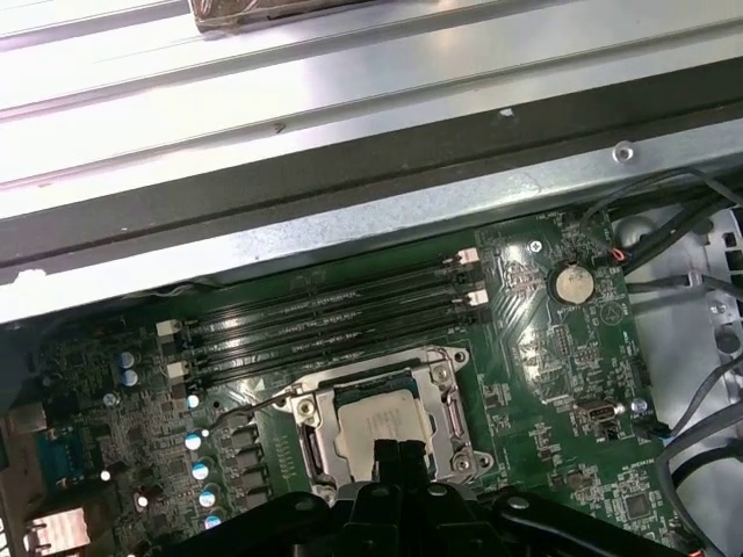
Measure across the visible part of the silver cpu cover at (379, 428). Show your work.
Real span ≈ 8.1 cm
Opposite edges: (301, 447), (461, 410)
Span in the image = √((461 − 301)² + (447 − 410)²) = 164 px
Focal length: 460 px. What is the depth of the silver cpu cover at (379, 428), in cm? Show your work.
Distance = focal length × real span / span in the image = 460 × 8.1 / 164 = 22.7 cm
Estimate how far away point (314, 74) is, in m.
0.263
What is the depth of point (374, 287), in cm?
23.4
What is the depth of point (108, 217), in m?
0.084
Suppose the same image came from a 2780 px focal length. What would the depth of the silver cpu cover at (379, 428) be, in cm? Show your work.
Distance = focal length × real span / span in the image = 2780 × 8.1 / 164 = 137.3 cm
